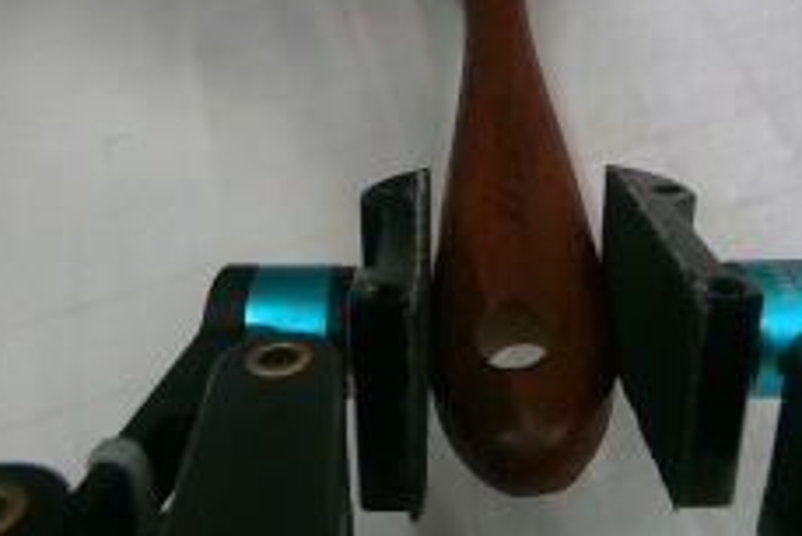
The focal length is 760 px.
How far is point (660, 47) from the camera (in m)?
0.167
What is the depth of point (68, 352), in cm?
14.1
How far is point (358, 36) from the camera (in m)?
0.178
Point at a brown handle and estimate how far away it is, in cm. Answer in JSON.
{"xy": [527, 415], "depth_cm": 7.8}
